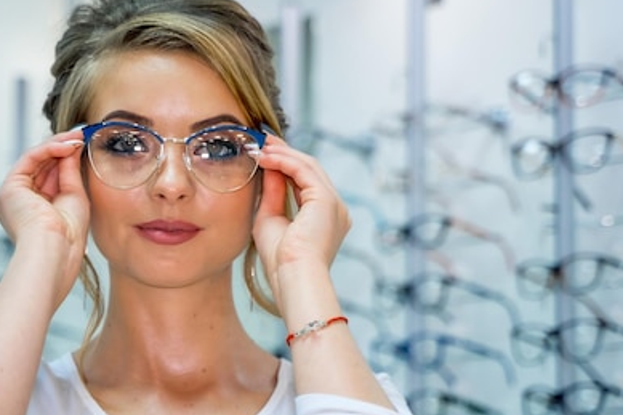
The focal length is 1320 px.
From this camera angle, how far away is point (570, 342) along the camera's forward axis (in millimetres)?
4239

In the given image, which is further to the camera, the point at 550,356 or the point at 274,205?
the point at 550,356

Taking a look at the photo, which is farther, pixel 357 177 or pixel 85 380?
pixel 357 177

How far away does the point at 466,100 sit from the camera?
4729 millimetres

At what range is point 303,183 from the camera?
1986 mm

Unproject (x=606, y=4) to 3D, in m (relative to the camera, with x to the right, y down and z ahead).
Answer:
(0.93, -0.64, 4.26)

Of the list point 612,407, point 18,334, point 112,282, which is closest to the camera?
point 18,334

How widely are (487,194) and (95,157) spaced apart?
288 centimetres

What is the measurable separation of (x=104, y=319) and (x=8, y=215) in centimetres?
27

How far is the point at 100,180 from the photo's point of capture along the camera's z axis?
75.5 inches

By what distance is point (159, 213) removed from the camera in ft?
6.18

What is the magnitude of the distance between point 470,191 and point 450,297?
0.38 metres

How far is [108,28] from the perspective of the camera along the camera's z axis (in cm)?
205

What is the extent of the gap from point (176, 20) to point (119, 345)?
50 centimetres

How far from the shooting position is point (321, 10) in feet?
17.0

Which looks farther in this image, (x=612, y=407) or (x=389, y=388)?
(x=612, y=407)

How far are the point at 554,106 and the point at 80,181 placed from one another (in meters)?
2.63

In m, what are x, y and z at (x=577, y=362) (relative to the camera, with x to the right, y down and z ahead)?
(0.83, 0.49, 4.19)

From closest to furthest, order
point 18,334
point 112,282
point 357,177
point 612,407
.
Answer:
point 18,334 → point 112,282 → point 612,407 → point 357,177

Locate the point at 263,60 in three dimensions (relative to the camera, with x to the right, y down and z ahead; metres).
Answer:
(-0.08, -0.23, 2.08)

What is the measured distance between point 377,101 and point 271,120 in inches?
118

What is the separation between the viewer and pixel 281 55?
16.7ft

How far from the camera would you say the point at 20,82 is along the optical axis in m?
5.89
